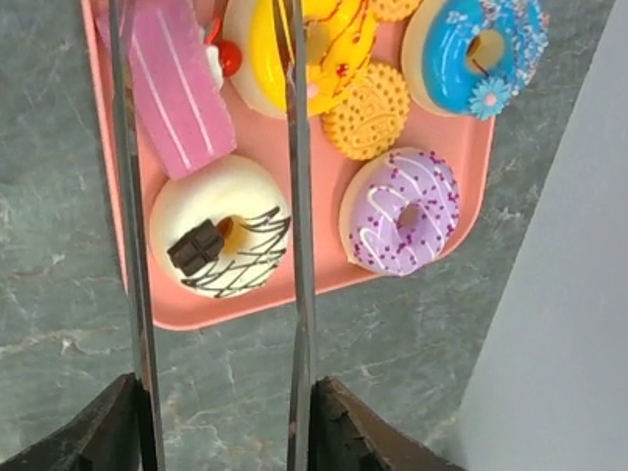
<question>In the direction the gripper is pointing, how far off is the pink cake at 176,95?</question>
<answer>5.5 in</answer>
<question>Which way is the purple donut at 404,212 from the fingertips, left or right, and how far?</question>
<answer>3.8 in right</answer>
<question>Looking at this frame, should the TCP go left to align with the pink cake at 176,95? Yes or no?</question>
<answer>Yes</answer>
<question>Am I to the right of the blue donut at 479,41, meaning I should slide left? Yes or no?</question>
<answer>No</answer>
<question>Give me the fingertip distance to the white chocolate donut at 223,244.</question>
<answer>5.2 in</answer>
